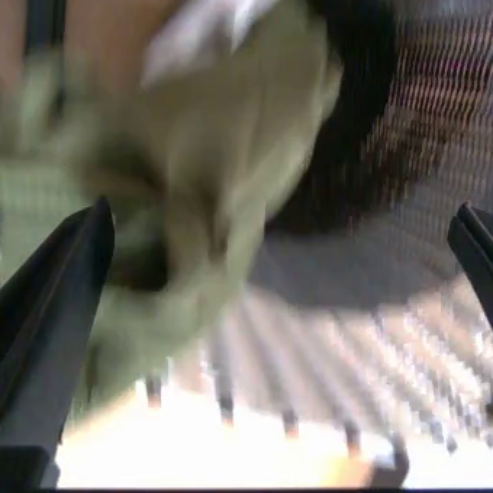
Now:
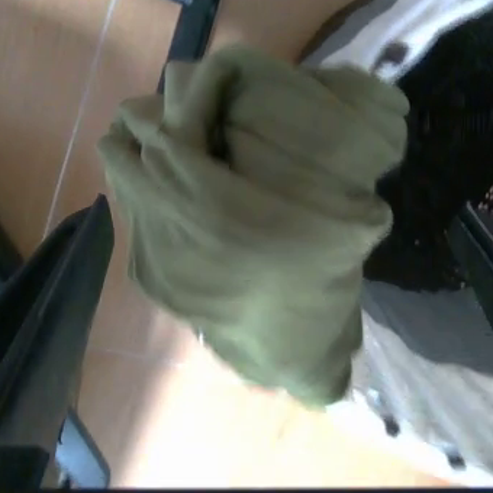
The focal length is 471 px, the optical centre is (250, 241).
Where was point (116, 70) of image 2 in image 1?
out of view
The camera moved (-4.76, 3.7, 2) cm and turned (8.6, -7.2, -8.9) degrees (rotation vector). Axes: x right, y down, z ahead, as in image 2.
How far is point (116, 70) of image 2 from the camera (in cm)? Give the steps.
Same point in image 1: out of view, so can't triangulate
Depth by eye ≈ 53.2 cm
